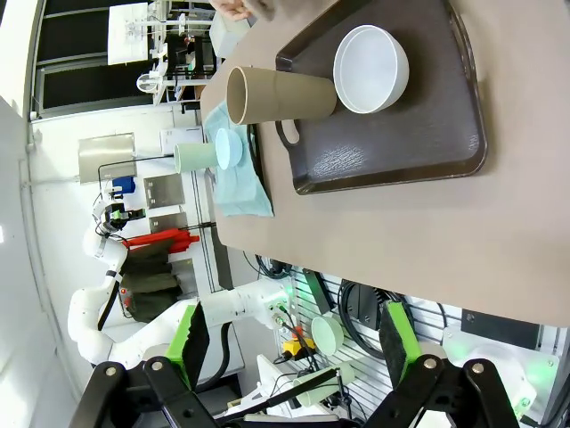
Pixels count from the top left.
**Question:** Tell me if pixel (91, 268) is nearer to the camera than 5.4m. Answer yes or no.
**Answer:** Yes

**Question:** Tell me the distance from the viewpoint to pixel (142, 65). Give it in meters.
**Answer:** 3.770m

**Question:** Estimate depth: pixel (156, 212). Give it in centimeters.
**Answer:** 411.2cm

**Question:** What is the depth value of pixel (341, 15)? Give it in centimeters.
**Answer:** 42.8cm

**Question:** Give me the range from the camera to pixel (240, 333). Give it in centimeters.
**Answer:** 440.4cm

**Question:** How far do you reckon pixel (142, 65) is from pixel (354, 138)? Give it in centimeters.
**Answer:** 437.2cm

